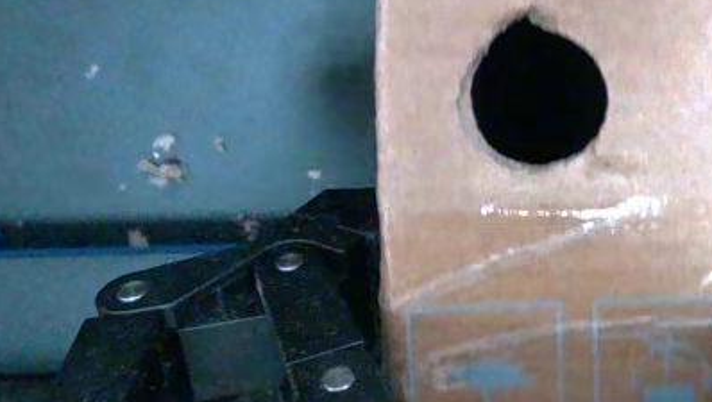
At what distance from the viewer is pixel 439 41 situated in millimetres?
100

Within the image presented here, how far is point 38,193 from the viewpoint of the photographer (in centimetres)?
25.9

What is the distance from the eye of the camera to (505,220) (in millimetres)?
105

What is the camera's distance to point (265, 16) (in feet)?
0.787

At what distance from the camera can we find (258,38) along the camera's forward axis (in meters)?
0.242

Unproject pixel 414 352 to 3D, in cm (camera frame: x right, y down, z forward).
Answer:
(0.9, 2.1, 11.2)

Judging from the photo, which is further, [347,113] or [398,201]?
[347,113]

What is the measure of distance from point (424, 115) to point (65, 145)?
0.179m

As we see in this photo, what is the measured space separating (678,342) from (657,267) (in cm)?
1.2

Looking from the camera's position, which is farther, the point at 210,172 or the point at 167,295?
the point at 210,172

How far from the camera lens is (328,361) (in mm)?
97

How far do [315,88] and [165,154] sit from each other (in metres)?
0.050

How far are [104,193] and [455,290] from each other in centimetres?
17.4

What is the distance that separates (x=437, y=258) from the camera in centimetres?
10.8

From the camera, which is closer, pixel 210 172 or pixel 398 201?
pixel 398 201

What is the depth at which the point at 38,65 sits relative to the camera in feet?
0.815

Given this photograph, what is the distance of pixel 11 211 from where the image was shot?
0.856 feet

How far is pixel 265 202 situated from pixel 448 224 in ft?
0.504

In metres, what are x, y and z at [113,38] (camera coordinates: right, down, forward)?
(-0.071, -0.049, 0.245)

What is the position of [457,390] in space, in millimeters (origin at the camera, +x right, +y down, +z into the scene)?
(15, 27, 113)
